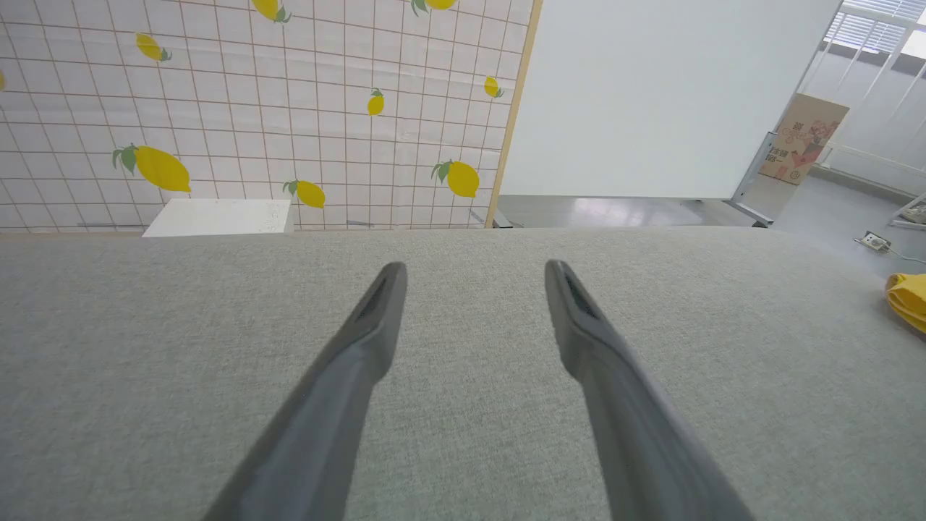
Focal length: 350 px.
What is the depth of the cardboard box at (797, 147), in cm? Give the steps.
Actual span ≈ 49.7 cm
Endpoints: (782, 179), (822, 100)
Span in pixels = √((822 - 782)² + (179 - 100)²) = 89 px
Distance from the camera = focal length × actual span / span in pixels = 350 × 49.7 / 89 = 195.4 cm
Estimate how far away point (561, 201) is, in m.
1.205
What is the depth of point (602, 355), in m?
0.079
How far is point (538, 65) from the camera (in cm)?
89.0
